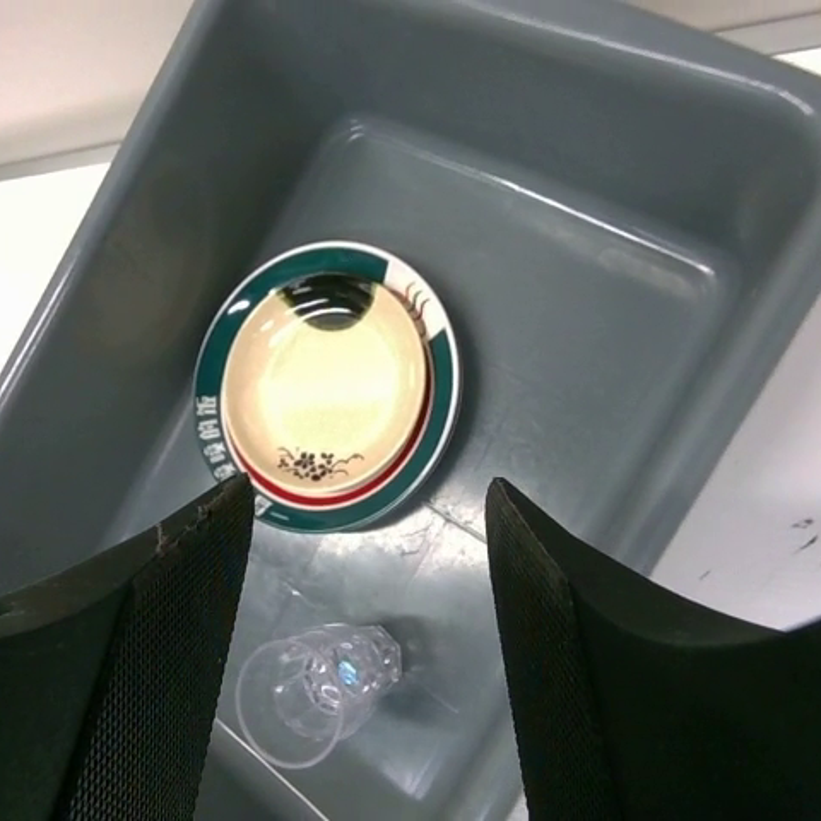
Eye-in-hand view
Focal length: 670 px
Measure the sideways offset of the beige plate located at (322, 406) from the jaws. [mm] 45 mm left, more or less.
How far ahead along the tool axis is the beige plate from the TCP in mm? That'd be 220 mm.
